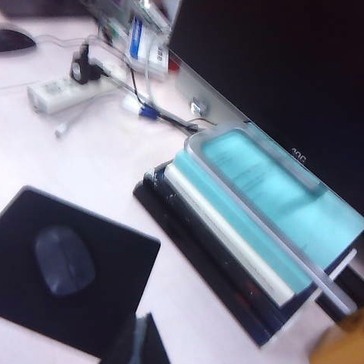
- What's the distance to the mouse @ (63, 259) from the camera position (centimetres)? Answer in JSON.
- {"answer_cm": 43.3}
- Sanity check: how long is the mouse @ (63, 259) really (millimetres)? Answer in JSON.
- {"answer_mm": 93}
